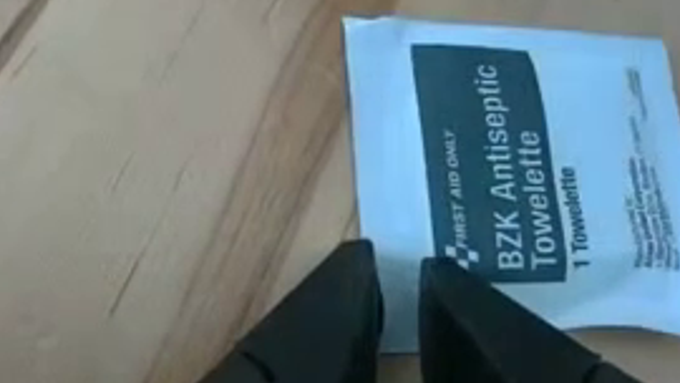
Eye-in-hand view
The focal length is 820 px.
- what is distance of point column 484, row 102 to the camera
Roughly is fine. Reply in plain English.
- Maybe 127 millimeters.
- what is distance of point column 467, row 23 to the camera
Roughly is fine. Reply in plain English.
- Maybe 136 millimeters.
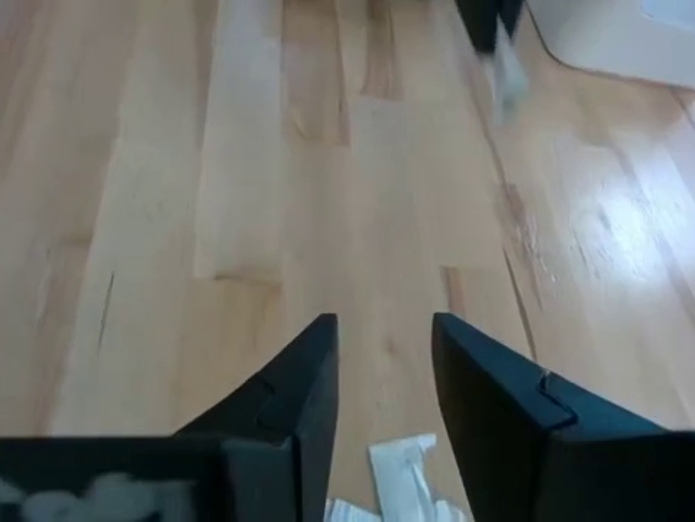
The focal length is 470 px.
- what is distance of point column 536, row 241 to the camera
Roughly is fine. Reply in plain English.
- Maybe 288 millimeters.
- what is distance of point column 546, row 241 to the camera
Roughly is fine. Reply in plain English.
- Maybe 290 millimeters.
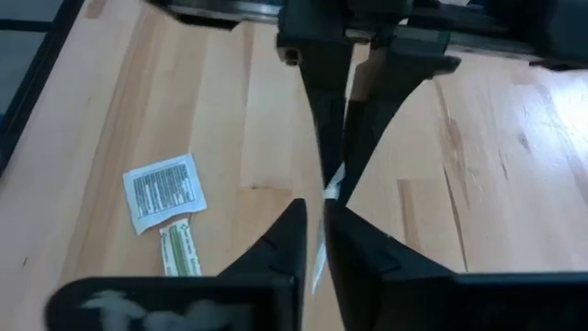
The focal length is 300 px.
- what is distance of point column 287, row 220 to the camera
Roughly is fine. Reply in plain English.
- Maybe 85 millimeters.
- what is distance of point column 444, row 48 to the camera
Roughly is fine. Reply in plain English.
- Maybe 117 millimeters.
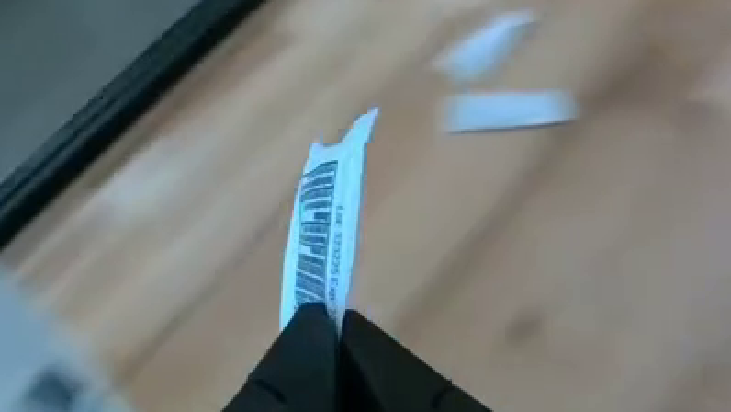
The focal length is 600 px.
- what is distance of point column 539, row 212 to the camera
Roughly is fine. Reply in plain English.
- Maybe 309 millimeters.
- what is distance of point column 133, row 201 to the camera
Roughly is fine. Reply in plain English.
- Maybe 355 millimeters.
